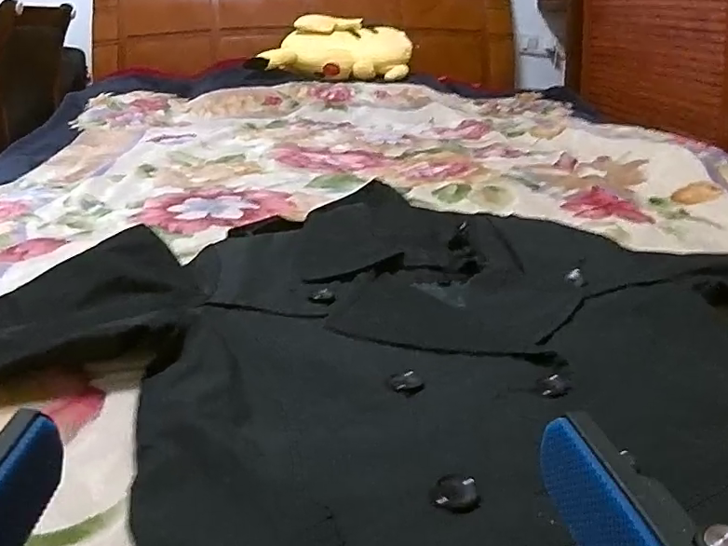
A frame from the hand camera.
Which side of the frame should the arm head for if it wants to avoid the wooden headboard seen at (x=177, y=11): left or right? Right
Hit the wooden headboard seen at (x=177, y=11) sideways toward the farthest side edge of the frame. Which way is that, right or left? Right
